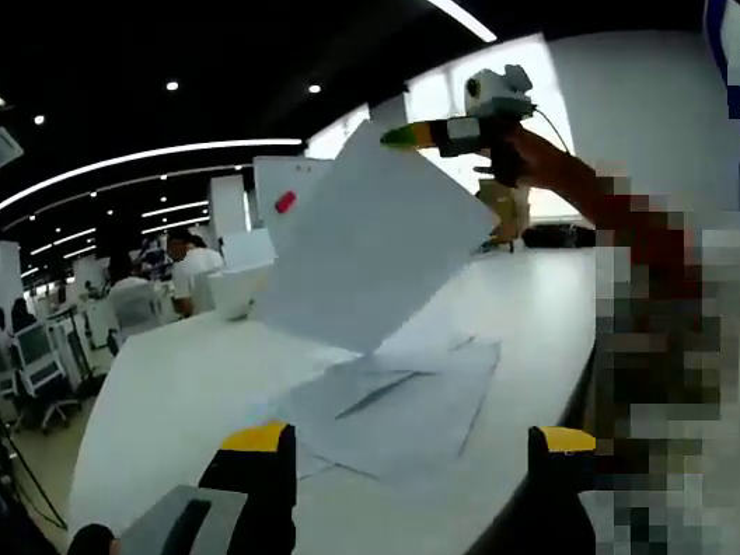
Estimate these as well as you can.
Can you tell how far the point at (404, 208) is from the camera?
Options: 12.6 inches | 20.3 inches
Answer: 12.6 inches
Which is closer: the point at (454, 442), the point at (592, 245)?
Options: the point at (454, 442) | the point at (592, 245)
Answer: the point at (454, 442)
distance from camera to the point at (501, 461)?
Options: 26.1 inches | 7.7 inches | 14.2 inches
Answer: 7.7 inches
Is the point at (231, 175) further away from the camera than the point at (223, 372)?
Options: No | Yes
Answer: Yes
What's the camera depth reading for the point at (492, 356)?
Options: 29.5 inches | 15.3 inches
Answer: 15.3 inches
